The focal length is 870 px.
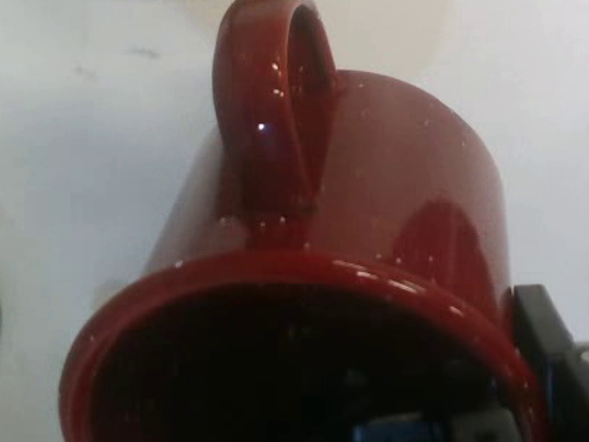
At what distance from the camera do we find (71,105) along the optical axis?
343 millimetres

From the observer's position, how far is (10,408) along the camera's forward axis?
376 millimetres

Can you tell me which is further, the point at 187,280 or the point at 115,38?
the point at 115,38

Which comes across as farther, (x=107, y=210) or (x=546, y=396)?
(x=107, y=210)

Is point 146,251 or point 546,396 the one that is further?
point 146,251

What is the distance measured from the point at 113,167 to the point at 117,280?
4.6 centimetres

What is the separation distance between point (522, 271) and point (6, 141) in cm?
20.8

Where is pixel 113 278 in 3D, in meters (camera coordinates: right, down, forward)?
(-0.073, 0.023, 0.357)

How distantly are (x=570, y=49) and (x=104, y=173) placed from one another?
0.185 metres

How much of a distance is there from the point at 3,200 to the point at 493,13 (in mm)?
204

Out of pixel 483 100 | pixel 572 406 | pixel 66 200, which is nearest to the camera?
pixel 572 406

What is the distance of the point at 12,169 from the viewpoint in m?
0.352

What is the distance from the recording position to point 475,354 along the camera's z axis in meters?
0.138

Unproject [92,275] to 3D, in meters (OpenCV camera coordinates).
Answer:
(-0.081, 0.022, 0.358)

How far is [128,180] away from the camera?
34.7 cm

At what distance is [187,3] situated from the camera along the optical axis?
0.328 m

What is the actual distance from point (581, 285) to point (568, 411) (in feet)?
0.688

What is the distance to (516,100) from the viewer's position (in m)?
0.322

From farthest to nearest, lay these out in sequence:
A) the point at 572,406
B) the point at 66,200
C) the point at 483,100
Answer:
the point at 66,200 → the point at 483,100 → the point at 572,406

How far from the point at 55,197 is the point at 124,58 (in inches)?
2.47

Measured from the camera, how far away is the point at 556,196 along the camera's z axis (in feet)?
1.076

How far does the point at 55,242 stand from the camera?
0.357 metres

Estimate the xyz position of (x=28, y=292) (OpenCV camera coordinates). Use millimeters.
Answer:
(-107, 29, 363)
